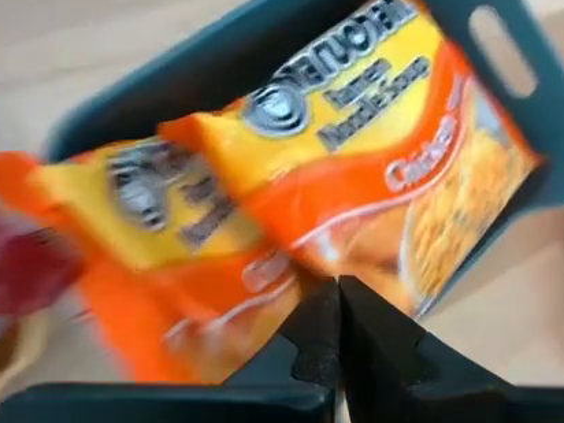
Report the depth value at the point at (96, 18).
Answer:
It's roughly 21.3 centimetres from the lens.
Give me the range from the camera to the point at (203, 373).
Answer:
Somewhere near 12.7 centimetres.
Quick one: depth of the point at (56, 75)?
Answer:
The camera is 20.5 centimetres from the point at (56, 75).
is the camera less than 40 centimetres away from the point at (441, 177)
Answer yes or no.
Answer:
yes
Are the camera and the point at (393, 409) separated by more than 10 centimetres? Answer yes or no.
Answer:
no
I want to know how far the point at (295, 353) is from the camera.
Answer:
It's about 6.7 centimetres away.
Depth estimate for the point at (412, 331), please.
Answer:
7.4 centimetres from the camera.
